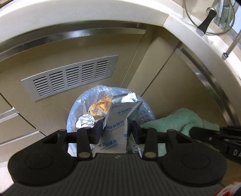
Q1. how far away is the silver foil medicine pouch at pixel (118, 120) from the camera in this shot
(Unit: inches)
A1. Around 5.6 in.

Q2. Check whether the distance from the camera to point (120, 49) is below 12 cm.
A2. no

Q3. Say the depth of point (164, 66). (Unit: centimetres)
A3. Close to 28.0 cm.

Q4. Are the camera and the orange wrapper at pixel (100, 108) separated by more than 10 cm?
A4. yes

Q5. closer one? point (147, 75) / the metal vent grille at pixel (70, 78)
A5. Looks like the metal vent grille at pixel (70, 78).

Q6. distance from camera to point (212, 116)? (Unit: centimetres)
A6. That's 19.0 cm.

